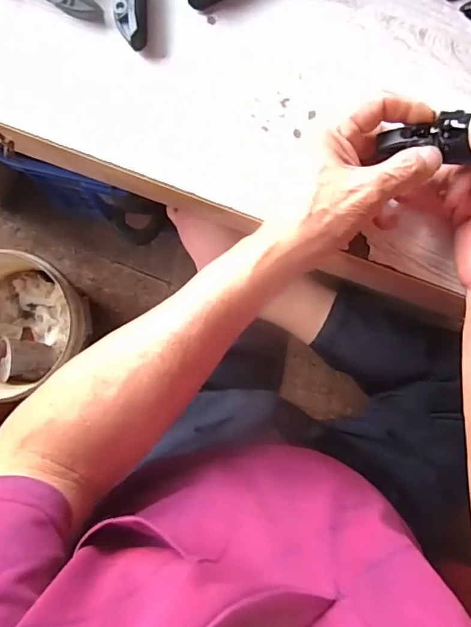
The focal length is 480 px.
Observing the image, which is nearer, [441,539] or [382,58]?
[382,58]

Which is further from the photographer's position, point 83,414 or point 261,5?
point 261,5

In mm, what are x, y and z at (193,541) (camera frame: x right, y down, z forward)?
(-27, 146, 315)

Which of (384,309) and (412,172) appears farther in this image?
(384,309)

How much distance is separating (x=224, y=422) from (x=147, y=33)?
1.136 ft

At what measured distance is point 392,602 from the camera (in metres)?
0.263

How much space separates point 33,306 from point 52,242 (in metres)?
0.171

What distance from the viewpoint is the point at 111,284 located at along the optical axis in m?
1.088

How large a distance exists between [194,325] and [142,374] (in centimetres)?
4.7

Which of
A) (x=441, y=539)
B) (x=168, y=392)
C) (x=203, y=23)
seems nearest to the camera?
(x=168, y=392)

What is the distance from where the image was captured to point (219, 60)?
1.210ft

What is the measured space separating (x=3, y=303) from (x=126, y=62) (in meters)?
0.756

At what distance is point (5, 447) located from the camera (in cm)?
31.1

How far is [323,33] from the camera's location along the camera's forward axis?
37.4cm

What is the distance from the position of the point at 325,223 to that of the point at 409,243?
0.402ft

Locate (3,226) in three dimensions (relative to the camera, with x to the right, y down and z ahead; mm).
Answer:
(-530, -201, 1106)

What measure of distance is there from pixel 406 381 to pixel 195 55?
0.450m

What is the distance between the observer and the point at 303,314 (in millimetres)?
563

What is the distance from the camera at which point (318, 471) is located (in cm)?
36.7

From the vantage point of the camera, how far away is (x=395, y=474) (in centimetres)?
51.1

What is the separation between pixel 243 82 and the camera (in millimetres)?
369

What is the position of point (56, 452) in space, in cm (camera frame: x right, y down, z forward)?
(-11.3, 8.7, 30.9)

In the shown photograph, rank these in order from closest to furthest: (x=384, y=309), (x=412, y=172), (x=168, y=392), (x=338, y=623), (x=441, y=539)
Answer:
(x=338, y=623)
(x=412, y=172)
(x=168, y=392)
(x=441, y=539)
(x=384, y=309)
